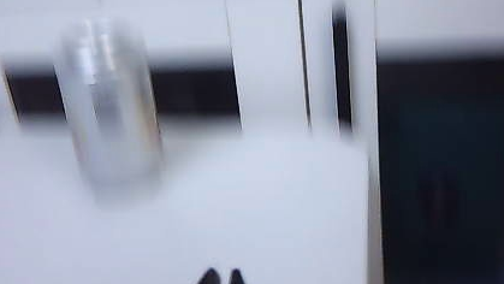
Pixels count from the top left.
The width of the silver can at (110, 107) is 6.4 centimeters.
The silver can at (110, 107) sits 39.5 centimeters from the camera.
